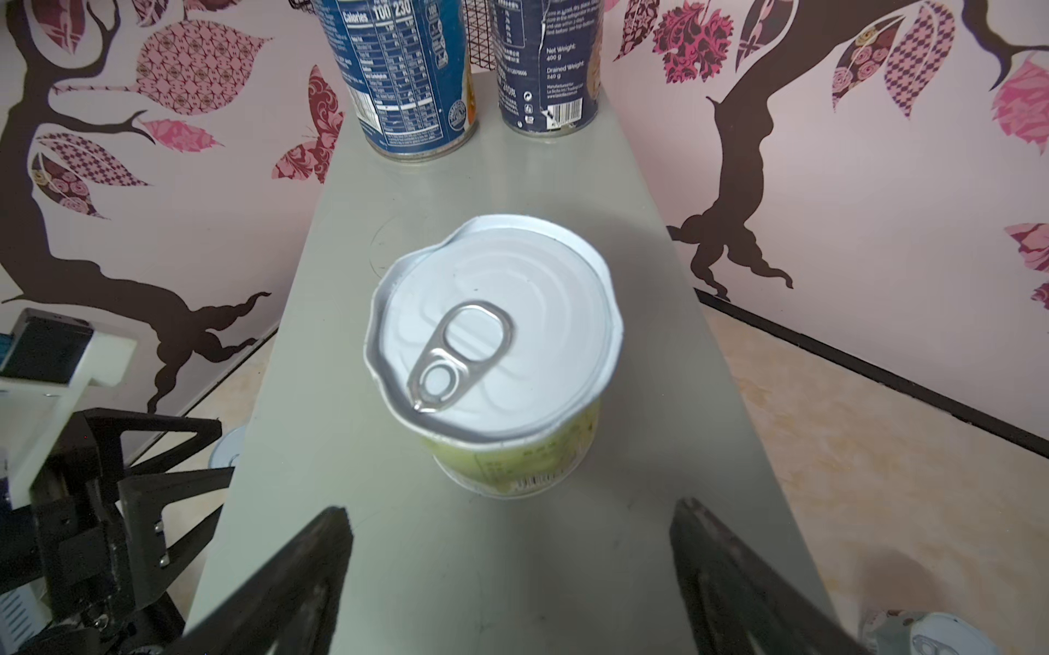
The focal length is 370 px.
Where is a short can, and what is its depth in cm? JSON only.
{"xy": [399, 42], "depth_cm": 19.9}
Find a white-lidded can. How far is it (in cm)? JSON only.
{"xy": [493, 342], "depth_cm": 10.3}
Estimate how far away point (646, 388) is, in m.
0.154
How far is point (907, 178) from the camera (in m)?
0.389
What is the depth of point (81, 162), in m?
0.414
